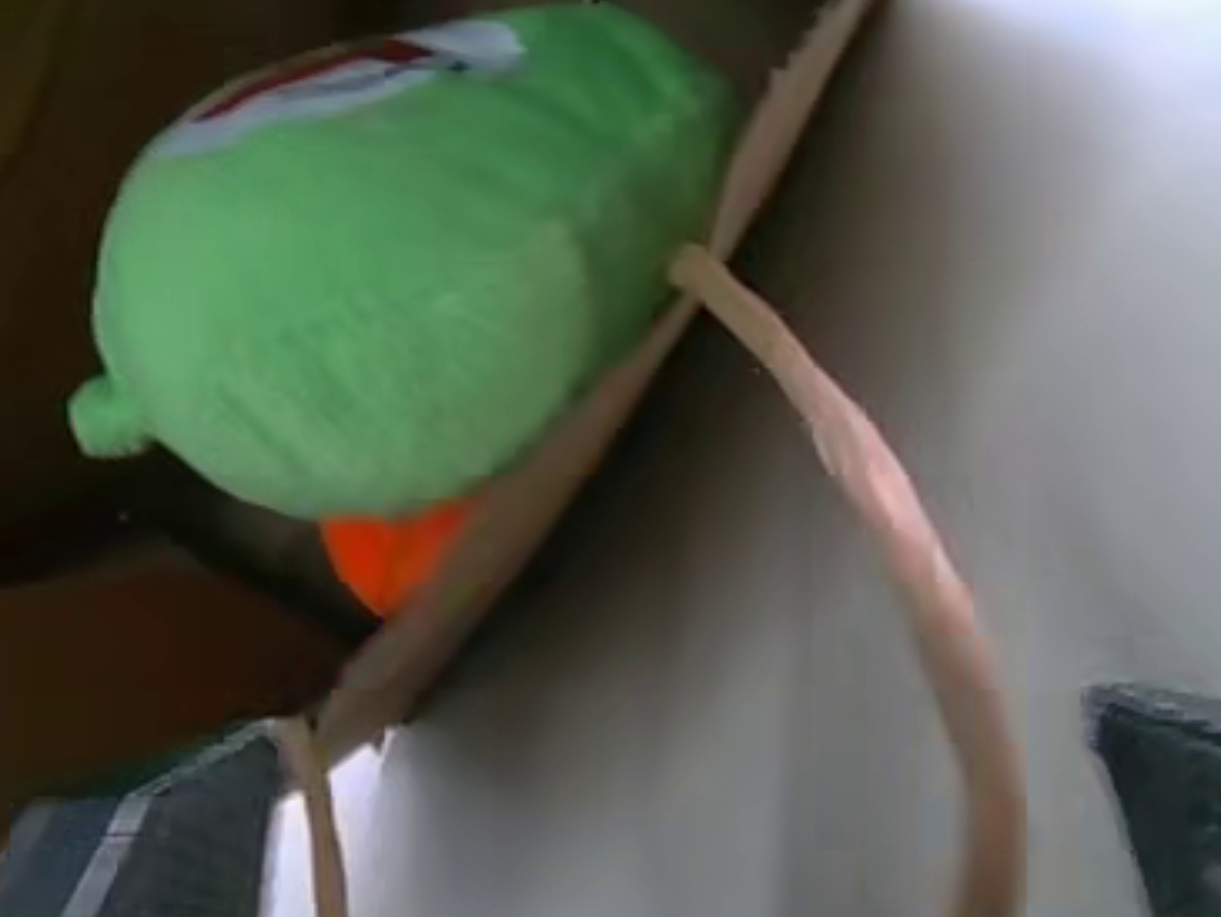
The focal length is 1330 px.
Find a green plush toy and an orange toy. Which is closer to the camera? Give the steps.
Green plush toy: at (372, 266), depth: about 16.6 cm
Orange toy: at (386, 560), depth: about 21.3 cm
Compare the depths: 16.6 < 21.3
Answer: green plush toy
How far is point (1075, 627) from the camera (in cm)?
14.7
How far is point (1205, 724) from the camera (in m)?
0.087
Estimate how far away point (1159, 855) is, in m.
0.094
